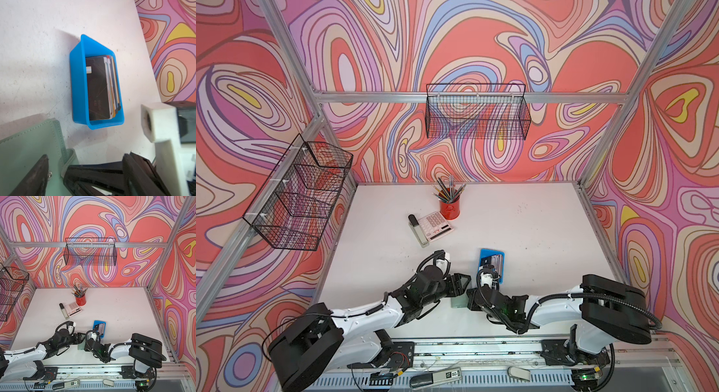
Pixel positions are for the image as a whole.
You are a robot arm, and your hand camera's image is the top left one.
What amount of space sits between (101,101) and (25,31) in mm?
139

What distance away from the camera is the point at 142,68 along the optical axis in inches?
19.19

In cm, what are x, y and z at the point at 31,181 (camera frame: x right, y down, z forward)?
(-3.7, 4.3, 6.5)

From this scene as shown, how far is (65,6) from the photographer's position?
21.9cm

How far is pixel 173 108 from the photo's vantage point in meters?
0.108

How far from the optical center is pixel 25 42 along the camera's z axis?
0.148m

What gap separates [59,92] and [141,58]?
42.1cm

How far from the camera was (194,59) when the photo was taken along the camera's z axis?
568mm

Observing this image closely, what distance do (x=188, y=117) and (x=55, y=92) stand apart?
0.493ft

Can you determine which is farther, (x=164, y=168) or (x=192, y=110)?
(x=164, y=168)

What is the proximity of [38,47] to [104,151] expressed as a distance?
197 mm

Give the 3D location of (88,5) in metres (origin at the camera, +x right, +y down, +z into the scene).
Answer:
(-0.024, -0.205, 0.279)

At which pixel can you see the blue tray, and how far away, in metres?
[76, 83], 0.182 metres

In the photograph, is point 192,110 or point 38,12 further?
point 38,12

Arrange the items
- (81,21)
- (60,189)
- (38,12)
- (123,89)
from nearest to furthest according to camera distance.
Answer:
(60,189) → (38,12) → (81,21) → (123,89)

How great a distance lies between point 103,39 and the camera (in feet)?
1.000

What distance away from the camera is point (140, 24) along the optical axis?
1.936 feet

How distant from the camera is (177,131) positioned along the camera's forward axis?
0.108m
